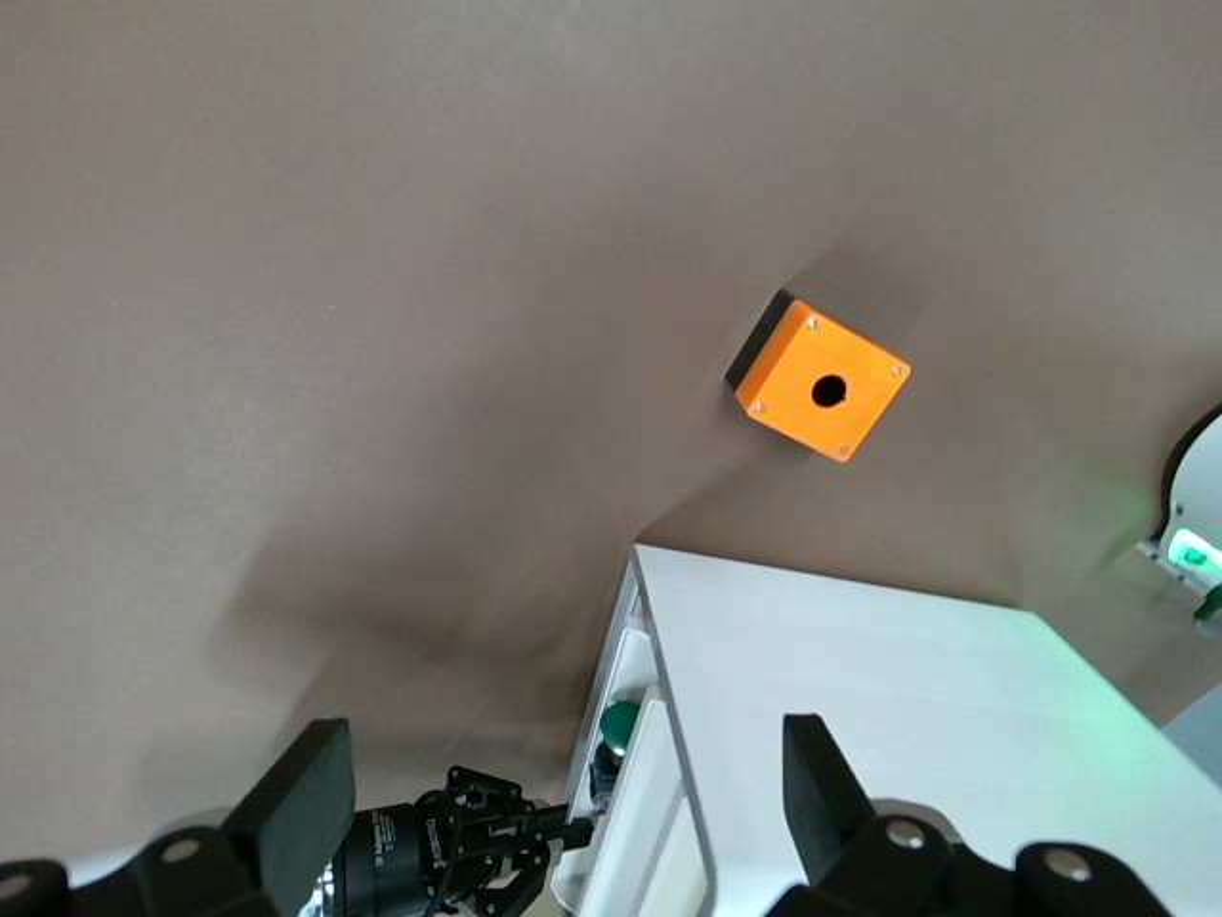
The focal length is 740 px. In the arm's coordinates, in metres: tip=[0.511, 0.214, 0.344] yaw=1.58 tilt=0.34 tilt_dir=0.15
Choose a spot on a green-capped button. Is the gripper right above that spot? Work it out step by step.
Green-capped button: at (617, 721)
Spot straight below the gripper: (564, 318)
Offset right in the picture ~ 0.027 m
Offset up in the picture ~ -0.276 m
Picture right, in the arm's axes = (cos(yaw), sin(yaw)) = (cos(1.58), sin(1.58)) = (-0.009, 1.000)
Picture up, in the arm's axes = (-sin(yaw), cos(yaw)) = (-1.000, -0.009)
Move = offset right * picture right + offset up * picture up = 0.027 * (-0.009, 1.000) + (-0.276) * (-1.000, -0.009) = (0.276, 0.029) m
Target = tip + move = (0.511, 0.214) + (0.276, 0.029) = (0.787, 0.243) m
Length of the move = sqrt(0.276**2 + 0.029**2) = 0.278 m
Lined up (within 0.02 m)? 0.278 >= 0.02, so no
